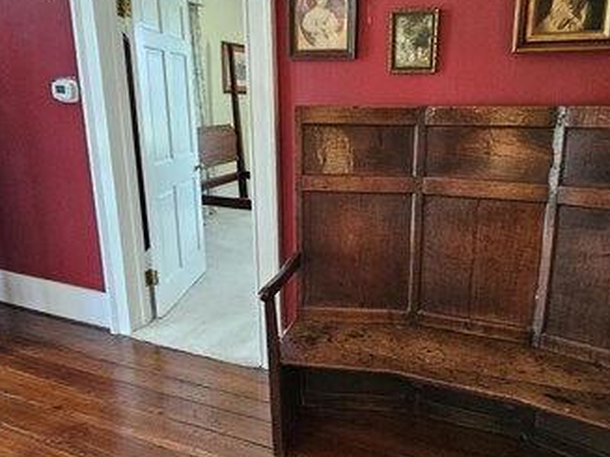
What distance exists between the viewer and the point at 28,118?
2707 mm

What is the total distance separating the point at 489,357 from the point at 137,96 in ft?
6.99

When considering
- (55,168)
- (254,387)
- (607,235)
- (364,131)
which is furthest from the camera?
(55,168)

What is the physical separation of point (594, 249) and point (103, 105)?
2.26 meters

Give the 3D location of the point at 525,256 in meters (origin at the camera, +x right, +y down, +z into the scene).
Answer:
(0.79, 0.10, 1.68)

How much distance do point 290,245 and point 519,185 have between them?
3.37ft

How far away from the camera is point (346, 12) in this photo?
185 centimetres

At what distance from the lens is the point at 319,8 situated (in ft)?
6.16

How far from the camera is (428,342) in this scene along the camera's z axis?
5.76 feet

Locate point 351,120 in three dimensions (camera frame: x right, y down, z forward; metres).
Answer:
(0.18, -0.40, 1.79)

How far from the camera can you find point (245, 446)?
189cm

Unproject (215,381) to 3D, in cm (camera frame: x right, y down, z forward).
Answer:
(-41, 72, 233)

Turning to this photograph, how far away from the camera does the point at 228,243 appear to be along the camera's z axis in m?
4.51

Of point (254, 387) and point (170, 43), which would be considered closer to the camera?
point (254, 387)

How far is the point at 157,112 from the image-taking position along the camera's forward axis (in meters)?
2.81

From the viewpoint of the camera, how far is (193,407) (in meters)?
2.14

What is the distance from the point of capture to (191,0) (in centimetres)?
453

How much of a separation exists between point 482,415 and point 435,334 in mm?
387

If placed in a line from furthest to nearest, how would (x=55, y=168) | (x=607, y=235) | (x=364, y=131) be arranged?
(x=55, y=168)
(x=364, y=131)
(x=607, y=235)

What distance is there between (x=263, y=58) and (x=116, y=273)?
1465mm

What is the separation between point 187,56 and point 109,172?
42.3 inches

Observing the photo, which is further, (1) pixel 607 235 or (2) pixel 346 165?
(2) pixel 346 165

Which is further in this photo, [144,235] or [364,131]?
[144,235]
